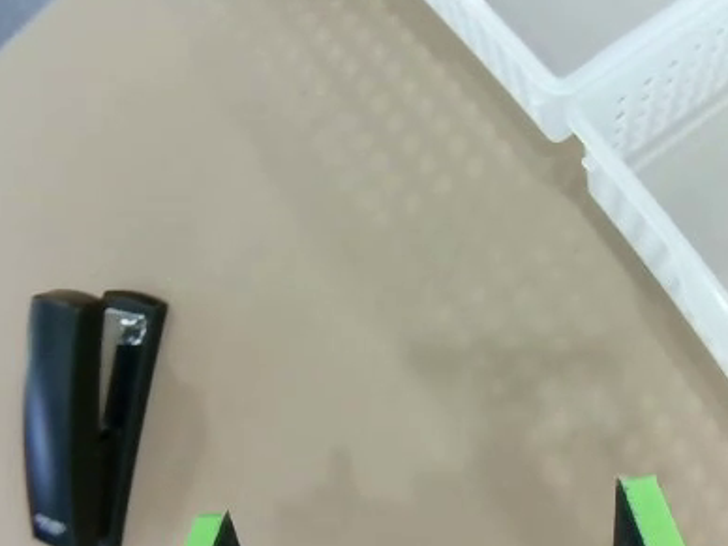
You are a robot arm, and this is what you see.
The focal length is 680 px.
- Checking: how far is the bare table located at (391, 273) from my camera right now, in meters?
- approx. 0.282m
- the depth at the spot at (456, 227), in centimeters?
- approx. 27.9cm
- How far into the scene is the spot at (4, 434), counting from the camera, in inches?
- approx. 12.4in
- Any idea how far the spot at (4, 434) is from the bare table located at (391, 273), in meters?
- approx. 0.217m
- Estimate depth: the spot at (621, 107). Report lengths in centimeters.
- approx. 21.7cm
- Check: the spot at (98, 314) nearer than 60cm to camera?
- yes
